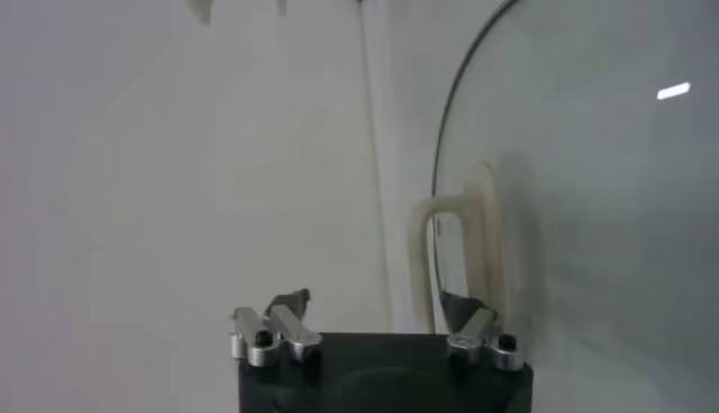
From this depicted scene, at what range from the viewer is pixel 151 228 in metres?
0.540

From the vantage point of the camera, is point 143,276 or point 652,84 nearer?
point 652,84

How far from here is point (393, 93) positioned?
1.449 ft

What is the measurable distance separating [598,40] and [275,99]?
0.479 meters

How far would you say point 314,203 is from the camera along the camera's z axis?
572 mm

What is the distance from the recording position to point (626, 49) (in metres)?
0.146

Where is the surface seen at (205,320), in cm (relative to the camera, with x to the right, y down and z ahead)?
(-23.3, 16.7, 54.8)

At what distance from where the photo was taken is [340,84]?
0.577 meters

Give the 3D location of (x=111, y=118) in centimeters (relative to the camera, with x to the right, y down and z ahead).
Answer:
(-36.4, -13.1, 53.5)

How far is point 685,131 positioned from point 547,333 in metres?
0.130

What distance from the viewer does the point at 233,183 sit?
1.825ft

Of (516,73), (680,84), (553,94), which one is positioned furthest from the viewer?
(516,73)

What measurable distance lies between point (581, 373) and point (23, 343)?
680 millimetres

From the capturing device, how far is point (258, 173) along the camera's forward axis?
56.1 centimetres

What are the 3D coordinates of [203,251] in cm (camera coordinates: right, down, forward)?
(-23.4, 6.5, 54.9)

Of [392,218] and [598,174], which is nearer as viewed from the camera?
[598,174]

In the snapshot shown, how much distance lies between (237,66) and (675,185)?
22.12 inches

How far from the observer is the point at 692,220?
12.9 centimetres

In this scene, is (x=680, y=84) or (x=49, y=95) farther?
(x=49, y=95)

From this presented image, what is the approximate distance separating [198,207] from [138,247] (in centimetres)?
10.2

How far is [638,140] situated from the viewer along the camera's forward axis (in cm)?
14.5

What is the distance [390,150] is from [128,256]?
40.7 centimetres

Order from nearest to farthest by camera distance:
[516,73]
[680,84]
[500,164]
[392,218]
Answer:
[680,84] < [516,73] < [500,164] < [392,218]
